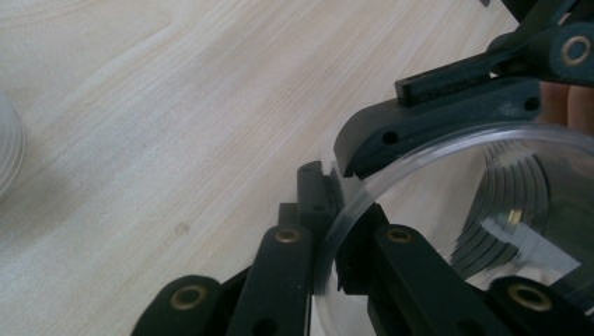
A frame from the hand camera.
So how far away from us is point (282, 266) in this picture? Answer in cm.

About 6 cm.

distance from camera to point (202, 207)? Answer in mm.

About 150 mm.

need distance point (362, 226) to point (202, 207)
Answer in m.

About 0.10 m.

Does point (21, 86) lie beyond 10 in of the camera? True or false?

False.

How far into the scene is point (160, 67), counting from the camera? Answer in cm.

About 16 cm.

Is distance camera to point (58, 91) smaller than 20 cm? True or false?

True.

